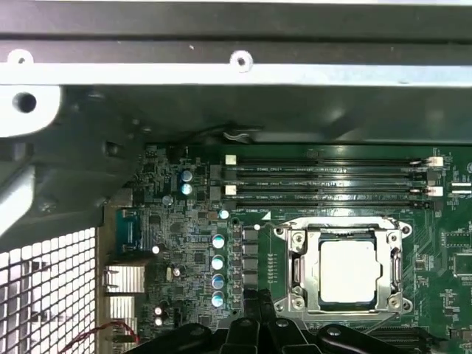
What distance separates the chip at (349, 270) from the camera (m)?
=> 0.205 m.
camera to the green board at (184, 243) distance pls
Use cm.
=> 21.1 cm.
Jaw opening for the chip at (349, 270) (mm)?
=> 44 mm.
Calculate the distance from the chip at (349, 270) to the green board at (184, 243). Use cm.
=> 11.9 cm.
